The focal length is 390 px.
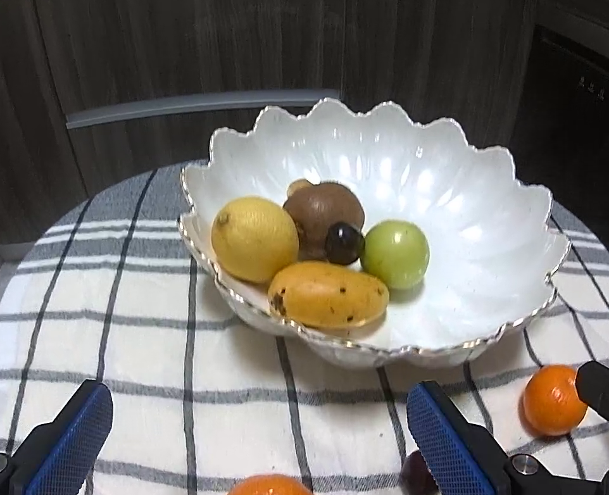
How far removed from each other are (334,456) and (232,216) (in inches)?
5.93

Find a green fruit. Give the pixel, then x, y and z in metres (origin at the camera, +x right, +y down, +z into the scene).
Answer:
(395, 253), at (0.060, 0.003, 0.249)

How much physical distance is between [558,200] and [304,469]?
726 mm

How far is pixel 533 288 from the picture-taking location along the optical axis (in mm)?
222

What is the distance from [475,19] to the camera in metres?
0.648

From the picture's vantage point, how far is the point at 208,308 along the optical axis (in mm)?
267

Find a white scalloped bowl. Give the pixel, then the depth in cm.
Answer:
(466,200), 33.8 cm

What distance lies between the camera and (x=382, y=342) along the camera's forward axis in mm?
239

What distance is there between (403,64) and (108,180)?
0.700m

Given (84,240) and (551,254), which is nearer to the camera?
(551,254)

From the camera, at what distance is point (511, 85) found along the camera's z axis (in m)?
0.735

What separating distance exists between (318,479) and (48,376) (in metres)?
0.187

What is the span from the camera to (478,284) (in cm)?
28.0

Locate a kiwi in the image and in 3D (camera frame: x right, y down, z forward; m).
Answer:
[323,217], at (0.013, -0.021, 0.266)

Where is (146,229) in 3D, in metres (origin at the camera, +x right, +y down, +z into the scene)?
(-0.141, -0.018, 0.330)

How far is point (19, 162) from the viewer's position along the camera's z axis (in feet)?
2.416

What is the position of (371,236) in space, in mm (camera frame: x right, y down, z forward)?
(45, -8, 259)

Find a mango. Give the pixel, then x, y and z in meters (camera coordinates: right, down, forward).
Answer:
[327,295], at (0.013, 0.027, 0.219)

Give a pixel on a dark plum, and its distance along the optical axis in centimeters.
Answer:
(344, 242), 24.7 centimeters

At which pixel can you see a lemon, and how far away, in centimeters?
(255, 239), 22.7 centimeters

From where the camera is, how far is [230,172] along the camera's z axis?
12.56 inches

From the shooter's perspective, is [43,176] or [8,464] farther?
[43,176]

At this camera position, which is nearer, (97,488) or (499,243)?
(97,488)
